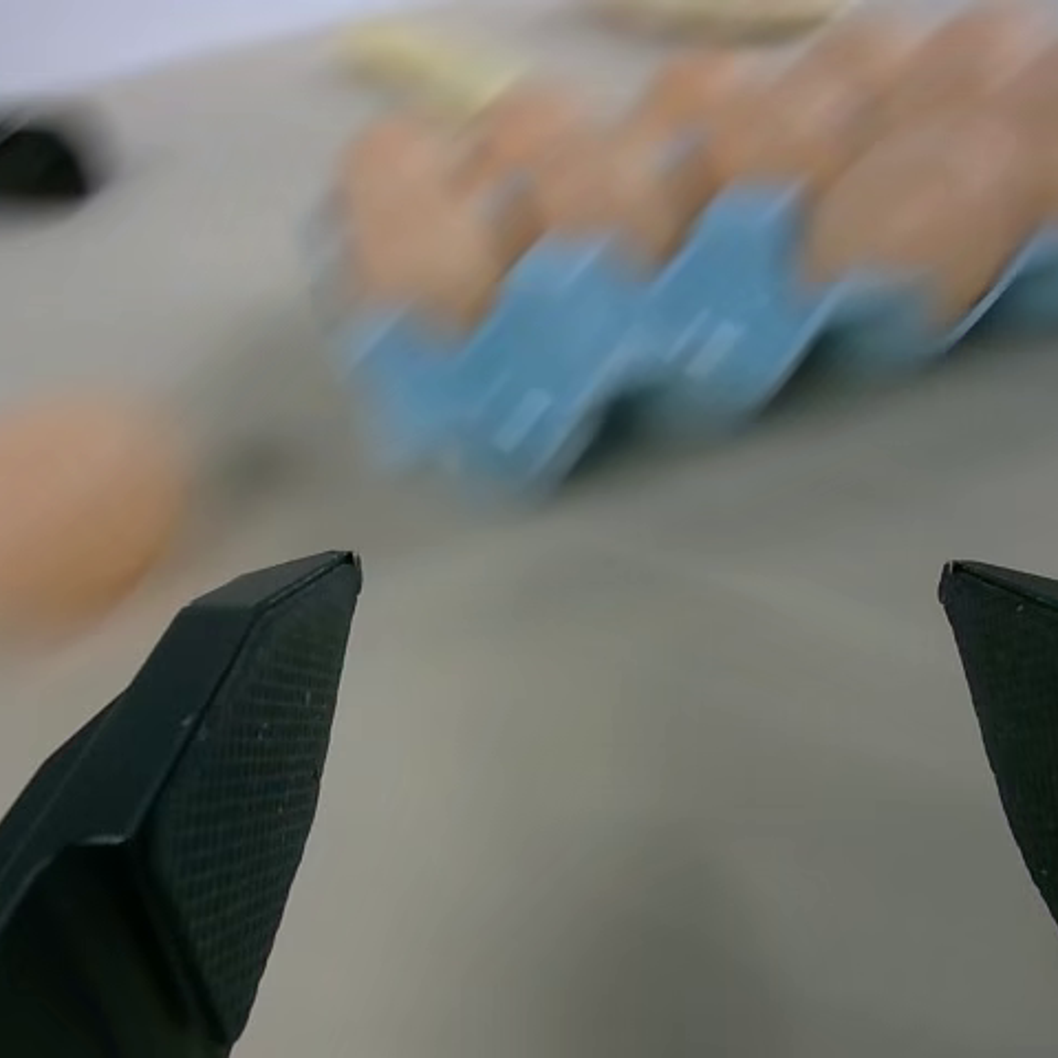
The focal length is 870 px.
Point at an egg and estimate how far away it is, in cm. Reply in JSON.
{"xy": [933, 208], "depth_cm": 19.8}
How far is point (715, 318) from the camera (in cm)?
19.0
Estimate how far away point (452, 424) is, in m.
0.186
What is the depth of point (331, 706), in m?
0.092
